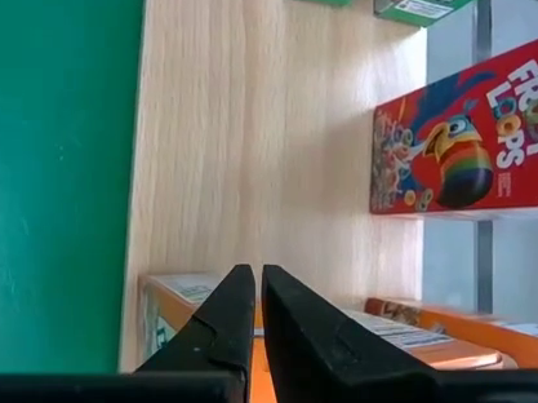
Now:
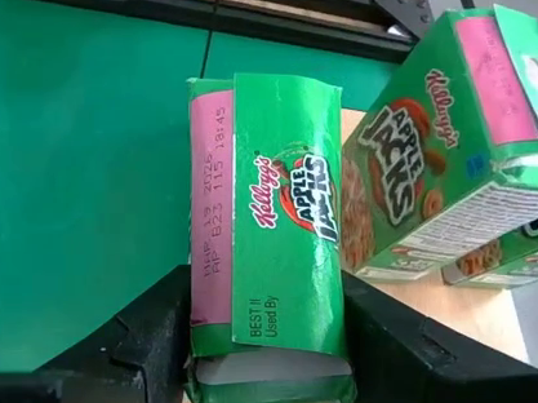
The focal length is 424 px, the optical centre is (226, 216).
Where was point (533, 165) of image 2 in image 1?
out of view
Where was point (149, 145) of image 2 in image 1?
out of view
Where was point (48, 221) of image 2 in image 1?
out of view
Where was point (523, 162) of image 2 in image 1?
out of view
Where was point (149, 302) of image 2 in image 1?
on the gripper
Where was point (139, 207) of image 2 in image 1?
out of view
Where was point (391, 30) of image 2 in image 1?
out of view
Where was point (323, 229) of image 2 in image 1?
moved
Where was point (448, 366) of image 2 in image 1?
on the gripper
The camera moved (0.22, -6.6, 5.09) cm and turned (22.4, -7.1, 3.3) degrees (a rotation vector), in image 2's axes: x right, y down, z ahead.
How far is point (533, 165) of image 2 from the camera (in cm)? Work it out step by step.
Same point in image 1: out of view, so can't triangulate
Depth by eye ≈ 12.3 cm
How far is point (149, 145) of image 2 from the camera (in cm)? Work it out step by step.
Same point in image 1: out of view, so can't triangulate
Depth by eye ≈ 29.3 cm
